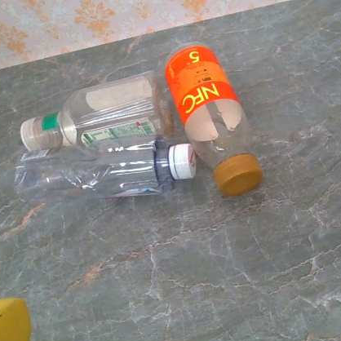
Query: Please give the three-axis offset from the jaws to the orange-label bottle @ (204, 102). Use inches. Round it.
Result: 1in to the right / 1in up / 9in forward.
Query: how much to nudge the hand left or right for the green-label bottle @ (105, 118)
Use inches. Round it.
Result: 3in to the left.
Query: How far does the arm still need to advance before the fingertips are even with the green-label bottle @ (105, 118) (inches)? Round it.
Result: About 10in.
